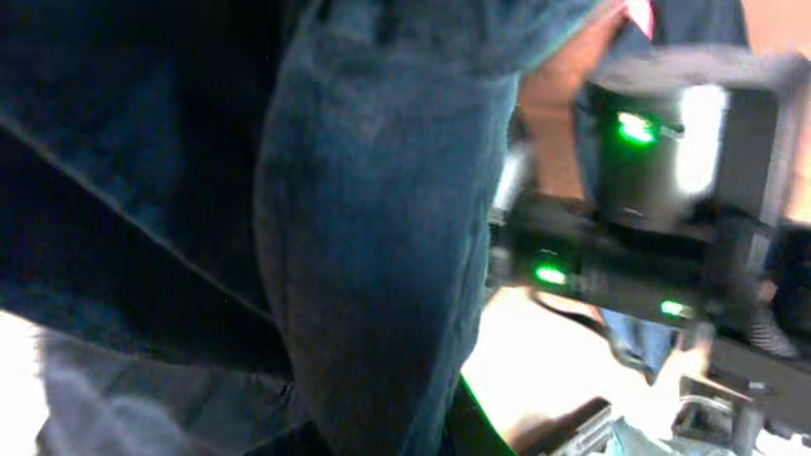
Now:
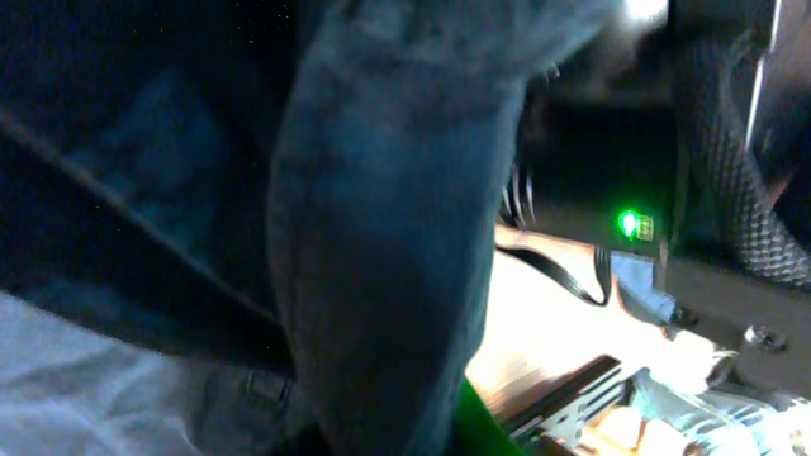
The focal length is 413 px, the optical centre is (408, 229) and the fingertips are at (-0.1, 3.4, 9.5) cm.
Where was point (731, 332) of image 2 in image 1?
[743, 383]
